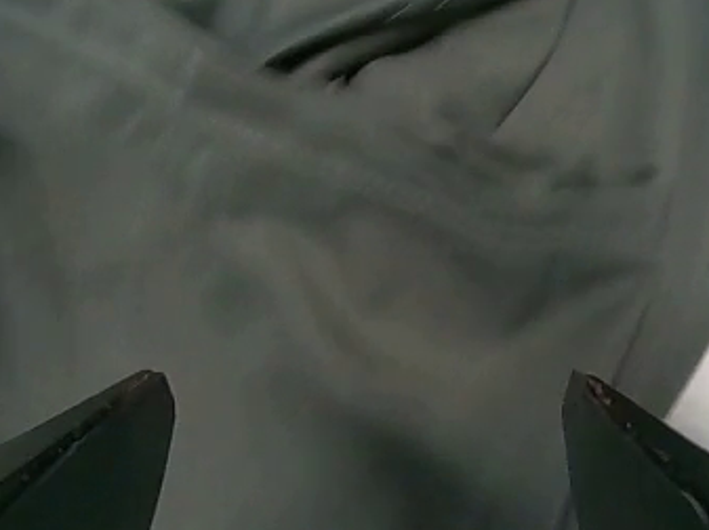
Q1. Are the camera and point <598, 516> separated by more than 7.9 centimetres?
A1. Yep.

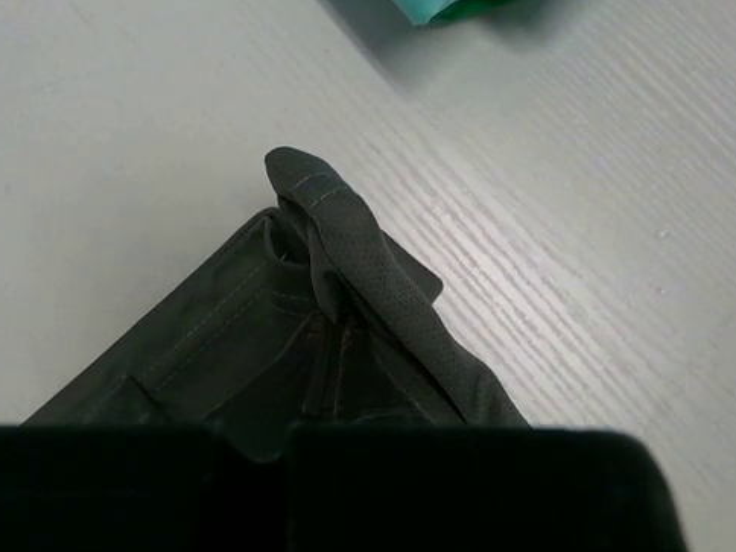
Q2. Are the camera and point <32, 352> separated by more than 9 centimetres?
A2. Yep.

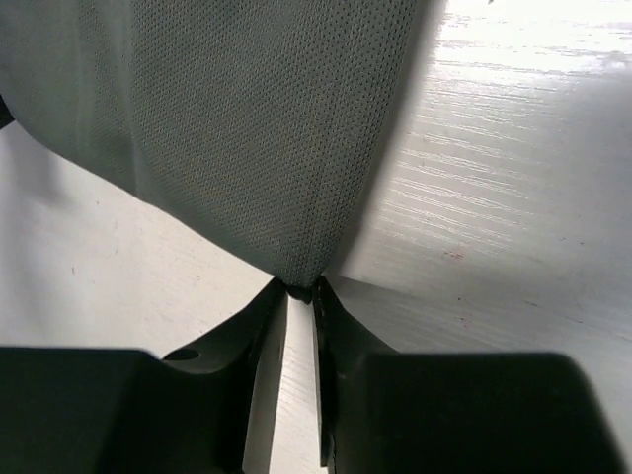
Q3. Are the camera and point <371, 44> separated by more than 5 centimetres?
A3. Yep.

